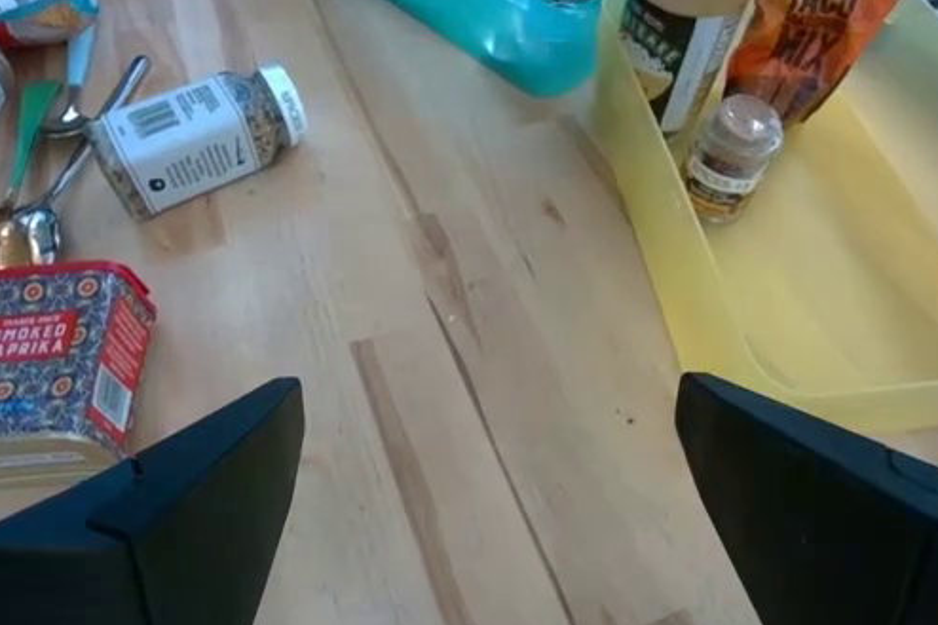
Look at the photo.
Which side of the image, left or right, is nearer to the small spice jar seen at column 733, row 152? right
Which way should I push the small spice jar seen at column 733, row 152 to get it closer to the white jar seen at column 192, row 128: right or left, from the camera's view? left
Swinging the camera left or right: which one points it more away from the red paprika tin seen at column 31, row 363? right
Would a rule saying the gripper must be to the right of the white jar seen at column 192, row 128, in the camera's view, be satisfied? yes
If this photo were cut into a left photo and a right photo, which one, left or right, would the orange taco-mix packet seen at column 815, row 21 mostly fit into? right
